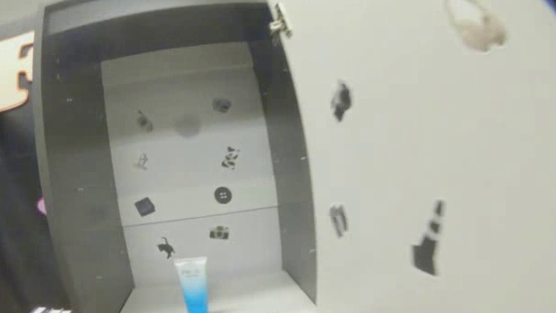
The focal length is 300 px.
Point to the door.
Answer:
(458, 167)

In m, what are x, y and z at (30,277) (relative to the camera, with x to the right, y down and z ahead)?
(-0.707, 0.392, 0.583)

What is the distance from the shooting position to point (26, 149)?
2.038 ft

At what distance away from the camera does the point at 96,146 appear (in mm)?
513

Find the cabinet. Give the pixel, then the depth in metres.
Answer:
(74, 167), 0.387 metres

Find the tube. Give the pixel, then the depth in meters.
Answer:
(192,290), 0.408 meters

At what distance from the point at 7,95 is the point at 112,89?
36.9 cm

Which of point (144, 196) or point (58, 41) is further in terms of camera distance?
point (144, 196)

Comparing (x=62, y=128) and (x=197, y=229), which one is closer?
(x=62, y=128)

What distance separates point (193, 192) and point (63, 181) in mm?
339

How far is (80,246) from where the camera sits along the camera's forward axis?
1.127 ft

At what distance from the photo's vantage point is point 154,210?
62.0 cm

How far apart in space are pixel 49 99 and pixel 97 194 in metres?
0.23

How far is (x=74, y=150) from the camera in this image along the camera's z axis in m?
0.40

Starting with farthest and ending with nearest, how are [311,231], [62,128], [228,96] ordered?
[228,96], [311,231], [62,128]

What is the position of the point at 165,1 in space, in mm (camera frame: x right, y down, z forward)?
(-151, -295, 401)

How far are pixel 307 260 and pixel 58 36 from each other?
62.3cm

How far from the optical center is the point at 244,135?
708mm

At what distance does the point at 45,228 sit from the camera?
0.62 meters

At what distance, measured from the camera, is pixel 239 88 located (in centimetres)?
72.4
